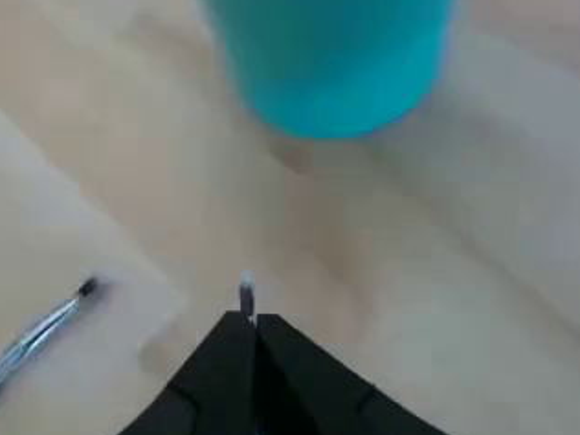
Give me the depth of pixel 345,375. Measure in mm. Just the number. 81
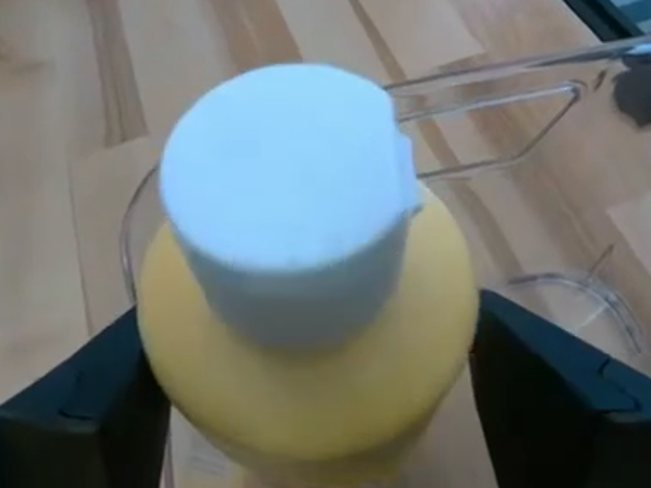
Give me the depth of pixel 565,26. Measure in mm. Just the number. 305
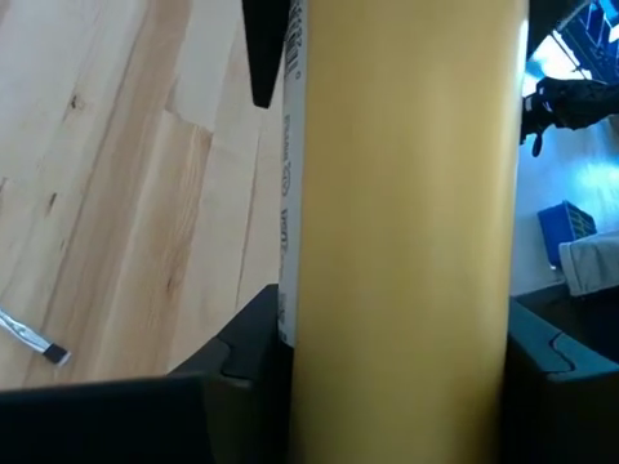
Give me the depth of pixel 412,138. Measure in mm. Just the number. 65
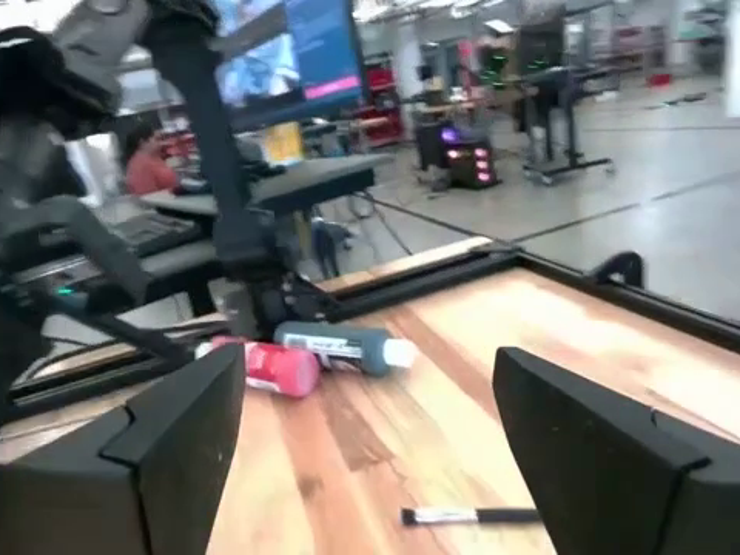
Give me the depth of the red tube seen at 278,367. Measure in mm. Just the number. 511
